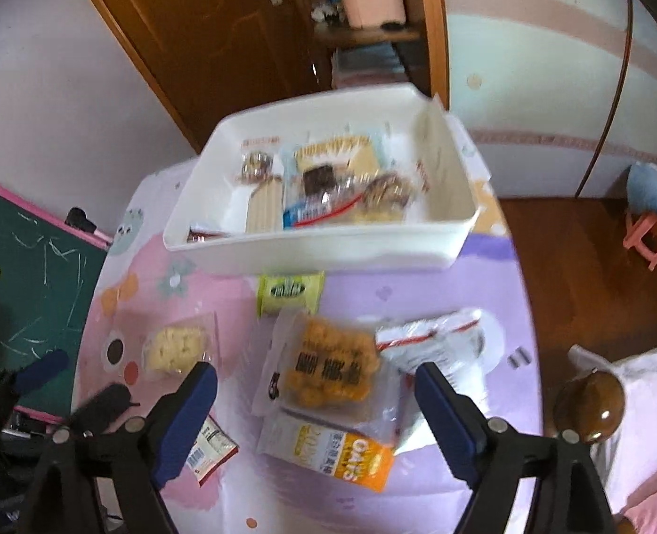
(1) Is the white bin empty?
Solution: No, there are several packaged snacks in it.
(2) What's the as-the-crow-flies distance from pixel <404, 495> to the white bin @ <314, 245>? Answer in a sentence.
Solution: Measured in 3D, the distance from pixel <404, 495> to the white bin @ <314, 245> is 9.4 inches.
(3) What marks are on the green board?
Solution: White chalk-like scribbles
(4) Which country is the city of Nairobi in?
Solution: Nairobi is in Kenya.
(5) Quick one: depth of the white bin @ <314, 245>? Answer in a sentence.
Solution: The white bin @ <314, 245> sits 9.9 inches from the camera.
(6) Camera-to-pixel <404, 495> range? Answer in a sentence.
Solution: In this image, the depth of pixel <404, 495> is roughly 7.3 inches.
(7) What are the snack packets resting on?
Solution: Some lie on a table with a colourful cartoon covering, and others are in a white bin.
